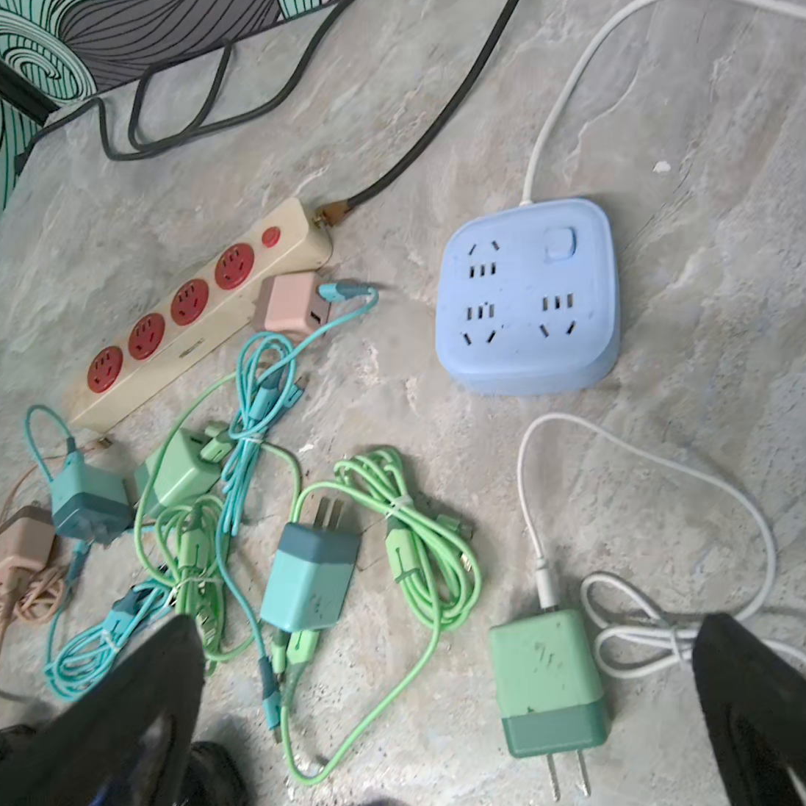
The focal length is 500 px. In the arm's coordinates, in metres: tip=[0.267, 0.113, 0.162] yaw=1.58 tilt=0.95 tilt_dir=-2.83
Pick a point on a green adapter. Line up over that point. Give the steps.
Green adapter: pixel (549, 680)
Where the gripper would land: (566, 620)
Gap right in the image ≈ -0.009 m
Gap up in the image ≈ -0.022 m
Image right, in the arm's axes = (cos(yaw), sin(yaw)) = (cos(1.58), sin(1.58)) = (-0.009, 1.000)
Image up, in the arm's axes = (-sin(yaw), cos(yaw)) = (-1.000, -0.009)
Move = gap right * image right + gap up * image up = -0.009 * (-0.009, 1.000) + (-0.022) * (-1.000, -0.009) = (0.022, -0.009) m
New position = tip + move = (0.267, 0.113) + (0.022, -0.009) = (0.289, 0.104) m
Length of the move = sqrt(0.022^2 + (-0.009)^2) = 0.024 m
Lined up before the move (within 0.02 m)? 0.024 >= 0.02, so no
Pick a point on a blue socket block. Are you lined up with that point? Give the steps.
Blue socket block: pixel (530, 291)
Where the gripper would land: (566, 620)
Gap right in the image ≈ -0.003 m
Gap up in the image ≈ 0.149 m
Image right, in the arm's axes = (cos(yaw), sin(yaw)) = (cos(1.58), sin(1.58)) = (-0.009, 1.000)
Image up, in the arm's axes = (-sin(yaw), cos(yaw)) = (-1.000, -0.009)
Move = gap right * image right + gap up * image up = -0.003 * (-0.009, 1.000) + 0.149 * (-1.000, -0.009) = (-0.149, -0.004) m
New position = tip + move = (0.267, 0.113) + (-0.149, -0.004) = (0.118, 0.109) m
Length of the move = sqrt((-0.149)^2 + (-0.004)^2) = 0.149 m
Lined up (within 0.02 m)? 0.149 >= 0.02, so no
